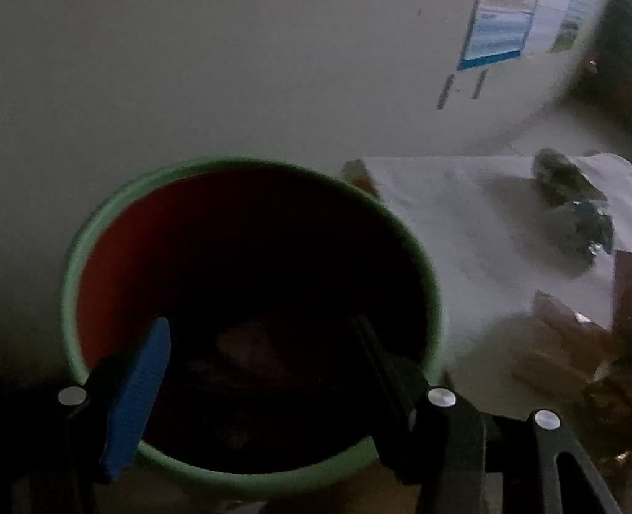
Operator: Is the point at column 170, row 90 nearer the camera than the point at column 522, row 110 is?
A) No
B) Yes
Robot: B
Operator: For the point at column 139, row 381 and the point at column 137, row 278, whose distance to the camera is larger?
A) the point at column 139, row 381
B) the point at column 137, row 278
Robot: B
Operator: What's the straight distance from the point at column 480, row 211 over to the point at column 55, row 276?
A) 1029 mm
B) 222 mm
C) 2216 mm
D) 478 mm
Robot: D
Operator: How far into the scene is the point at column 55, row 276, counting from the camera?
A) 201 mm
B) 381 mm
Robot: B
